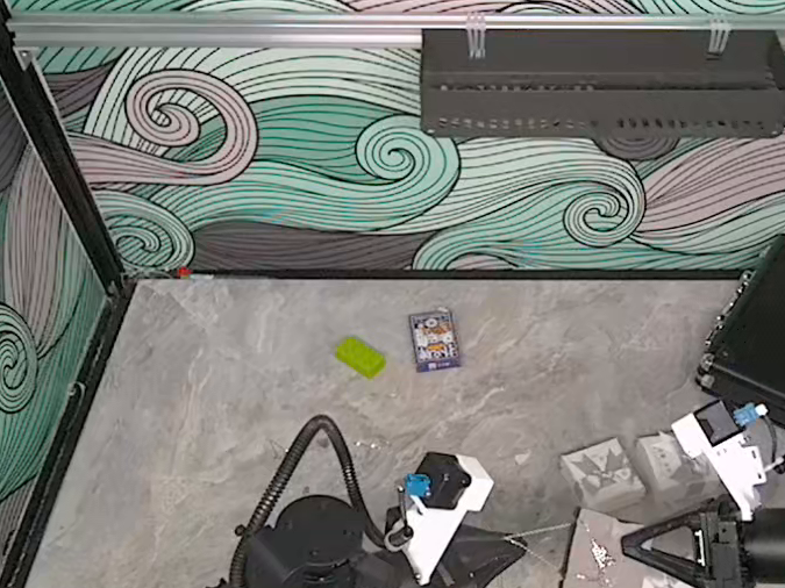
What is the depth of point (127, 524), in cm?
97.8
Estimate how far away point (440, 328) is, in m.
1.154
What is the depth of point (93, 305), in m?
1.243
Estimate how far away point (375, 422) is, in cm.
107.6
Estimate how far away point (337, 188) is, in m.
1.175
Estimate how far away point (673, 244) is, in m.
1.236
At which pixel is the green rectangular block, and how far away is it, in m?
(354, 351), 1.122 m
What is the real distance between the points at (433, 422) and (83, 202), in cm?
56.8
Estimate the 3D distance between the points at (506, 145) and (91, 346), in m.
0.661
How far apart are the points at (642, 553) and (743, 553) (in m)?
0.087
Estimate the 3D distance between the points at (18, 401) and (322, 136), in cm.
50.4
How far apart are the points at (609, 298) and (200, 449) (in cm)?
59.2
